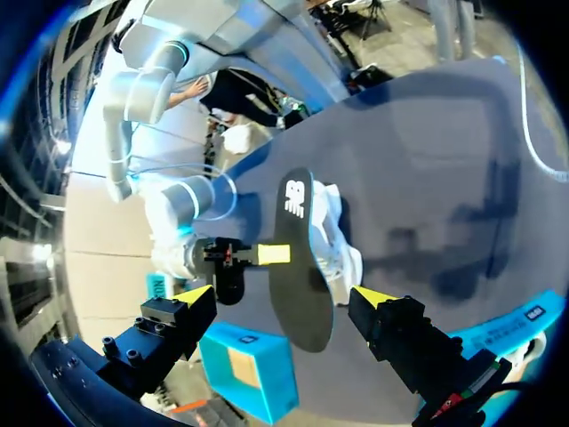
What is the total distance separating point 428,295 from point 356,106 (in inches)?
19.61

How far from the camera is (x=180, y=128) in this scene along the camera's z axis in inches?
84.15

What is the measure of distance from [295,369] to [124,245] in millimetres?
2056

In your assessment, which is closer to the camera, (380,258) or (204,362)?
(380,258)

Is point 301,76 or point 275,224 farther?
point 301,76

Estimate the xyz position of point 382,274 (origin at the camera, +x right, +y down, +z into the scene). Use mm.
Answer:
(214, 121, 351)

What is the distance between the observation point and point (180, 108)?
213.3 centimetres

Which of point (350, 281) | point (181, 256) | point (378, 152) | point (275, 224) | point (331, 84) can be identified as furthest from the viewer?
point (331, 84)

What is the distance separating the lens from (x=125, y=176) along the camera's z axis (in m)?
0.468

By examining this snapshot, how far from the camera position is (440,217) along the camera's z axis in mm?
282

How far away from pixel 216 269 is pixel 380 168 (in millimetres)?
393

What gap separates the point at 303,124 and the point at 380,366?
0.708 metres

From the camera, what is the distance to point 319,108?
0.843m

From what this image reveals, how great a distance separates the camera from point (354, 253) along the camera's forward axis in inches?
15.04

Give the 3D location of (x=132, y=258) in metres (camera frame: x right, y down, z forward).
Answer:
(-1.673, 0.449, 1.551)

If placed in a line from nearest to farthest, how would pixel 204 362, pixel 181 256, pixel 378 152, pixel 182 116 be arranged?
pixel 181 256, pixel 378 152, pixel 204 362, pixel 182 116

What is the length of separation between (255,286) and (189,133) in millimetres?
2541

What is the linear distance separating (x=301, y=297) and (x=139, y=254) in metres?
2.175

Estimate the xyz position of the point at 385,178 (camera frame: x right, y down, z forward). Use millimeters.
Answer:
(228, -88, 369)

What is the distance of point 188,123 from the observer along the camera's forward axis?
2259 mm

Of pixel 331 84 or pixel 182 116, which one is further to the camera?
pixel 182 116

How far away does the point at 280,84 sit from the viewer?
711mm

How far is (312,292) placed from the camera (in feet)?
0.702
